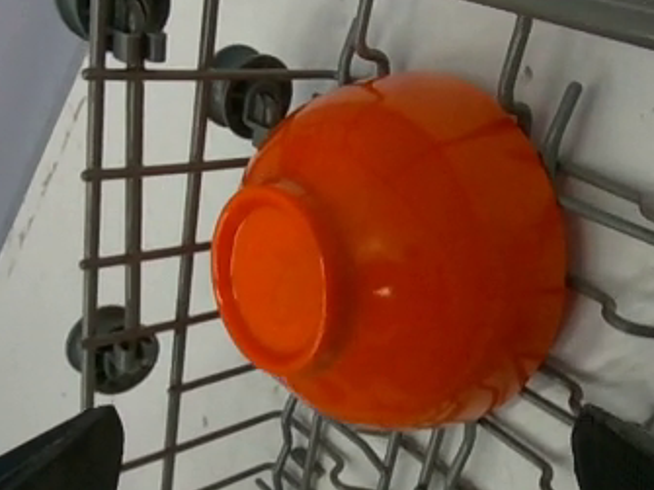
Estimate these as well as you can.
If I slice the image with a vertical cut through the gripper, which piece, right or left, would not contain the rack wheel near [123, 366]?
right
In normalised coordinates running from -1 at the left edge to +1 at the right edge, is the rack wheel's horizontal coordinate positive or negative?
negative
